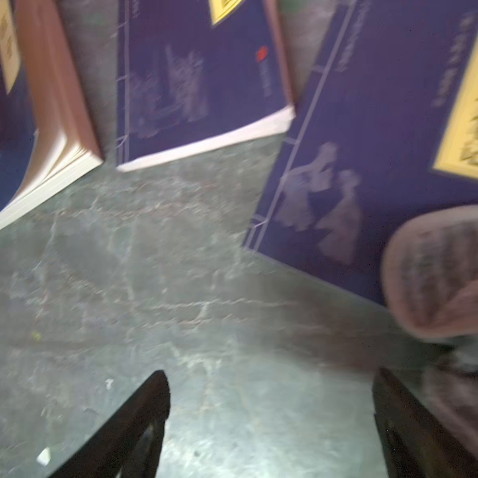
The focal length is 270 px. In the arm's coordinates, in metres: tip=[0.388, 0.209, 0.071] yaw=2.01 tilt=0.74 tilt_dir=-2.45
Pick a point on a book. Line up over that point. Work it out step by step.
Book: at (421, 128)
Going straight down, the gripper lands at: (294, 359)
Error right in the picture ≈ 0.078 m
Error up in the picture ≈ 0.123 m
Picture right, in the arm's axes = (cos(yaw), sin(yaw)) = (cos(2.01), sin(2.01)) = (-0.425, 0.905)
Picture up, in the arm's axes = (-sin(yaw), cos(yaw)) = (-0.905, -0.425)
Move = error right × picture right + error up × picture up = 0.078 × (-0.425, 0.905) + 0.123 × (-0.905, -0.425) = (-0.144, 0.018) m
New position = tip + move = (0.388, 0.209) + (-0.144, 0.018) = (0.244, 0.227) m
Distance to move = √((-0.144)² + 0.018²) = 0.145 m
Lined up before moving (within 0.02 m)? 0.145 ≥ 0.02, so no
